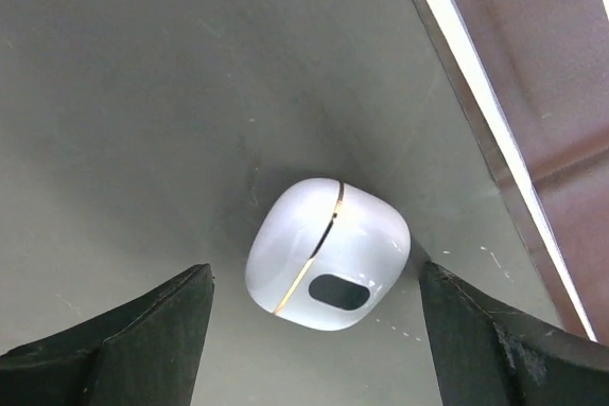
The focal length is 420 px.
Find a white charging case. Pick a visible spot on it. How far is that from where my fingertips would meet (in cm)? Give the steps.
Where the fingertips would meet: pixel (314, 275), depth ≈ 14.9 cm
White charging case: pixel (331, 247), depth ≈ 11.9 cm
Ahead = object depth − fingertip depth = 11.9 − 14.9 = -3.0 cm
Right of the fingertips ≈ 0.5 cm
Down from the fingertips ≈ -1.2 cm
Straight-line distance = √(ahead² + right² + down²) = √((-3.0)² + 0.5² + (-1.2)²) = 3.3 cm
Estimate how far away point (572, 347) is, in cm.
7.9
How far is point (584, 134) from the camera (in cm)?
11.4
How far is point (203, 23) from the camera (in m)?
0.11
